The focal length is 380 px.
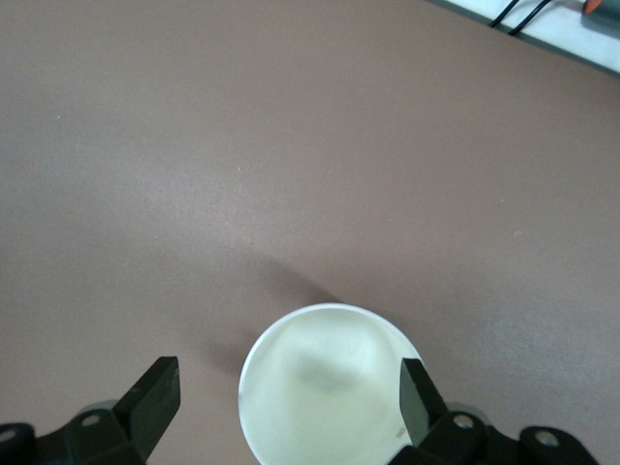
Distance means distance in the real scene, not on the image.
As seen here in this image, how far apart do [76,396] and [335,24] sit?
0.287m

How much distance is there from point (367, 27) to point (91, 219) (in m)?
0.215

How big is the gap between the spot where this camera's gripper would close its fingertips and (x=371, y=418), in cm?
5.9

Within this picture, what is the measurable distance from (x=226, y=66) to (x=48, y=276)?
0.175 metres

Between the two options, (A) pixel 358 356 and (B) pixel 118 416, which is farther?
(A) pixel 358 356

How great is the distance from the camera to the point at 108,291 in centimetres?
23.6

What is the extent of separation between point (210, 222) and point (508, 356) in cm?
20.2

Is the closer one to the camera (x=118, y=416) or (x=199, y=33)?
(x=118, y=416)

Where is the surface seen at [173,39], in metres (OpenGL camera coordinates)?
(-0.090, 0.128, -0.241)

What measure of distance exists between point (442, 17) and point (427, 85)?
0.046 metres

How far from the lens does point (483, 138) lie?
0.771 ft

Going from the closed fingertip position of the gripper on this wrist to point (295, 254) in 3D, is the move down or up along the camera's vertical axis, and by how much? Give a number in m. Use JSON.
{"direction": "up", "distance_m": 0.051}

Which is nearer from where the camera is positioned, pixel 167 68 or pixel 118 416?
pixel 118 416

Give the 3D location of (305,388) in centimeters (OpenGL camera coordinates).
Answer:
(-0.4, -9.0, -22.2)

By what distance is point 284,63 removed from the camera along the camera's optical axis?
0.239 meters

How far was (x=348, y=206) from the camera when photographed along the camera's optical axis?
235 millimetres

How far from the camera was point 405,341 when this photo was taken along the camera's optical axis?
0.163 meters

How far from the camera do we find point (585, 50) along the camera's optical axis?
0.245 m

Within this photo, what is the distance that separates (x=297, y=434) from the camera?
18.0cm

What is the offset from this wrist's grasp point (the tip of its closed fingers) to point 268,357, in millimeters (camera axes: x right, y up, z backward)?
(-14, -4, -41)

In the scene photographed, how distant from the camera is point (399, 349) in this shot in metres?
0.181

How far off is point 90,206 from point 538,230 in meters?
0.283

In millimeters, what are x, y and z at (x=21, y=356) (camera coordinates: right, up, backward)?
(-184, -76, -235)

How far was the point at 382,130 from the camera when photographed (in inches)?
9.31

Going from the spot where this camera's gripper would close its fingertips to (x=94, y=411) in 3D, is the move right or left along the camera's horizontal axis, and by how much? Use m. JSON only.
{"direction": "left", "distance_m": 0.054}
